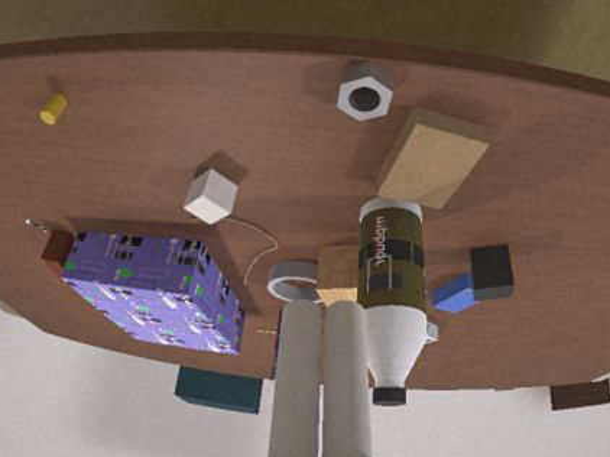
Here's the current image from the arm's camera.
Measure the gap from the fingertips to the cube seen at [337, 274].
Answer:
About 353mm.
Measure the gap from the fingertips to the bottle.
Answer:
About 230mm.
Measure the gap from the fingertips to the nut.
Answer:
About 215mm.
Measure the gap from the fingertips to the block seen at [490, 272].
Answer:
About 388mm.
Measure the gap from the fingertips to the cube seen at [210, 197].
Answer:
About 282mm.
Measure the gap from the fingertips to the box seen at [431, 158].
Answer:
About 234mm.
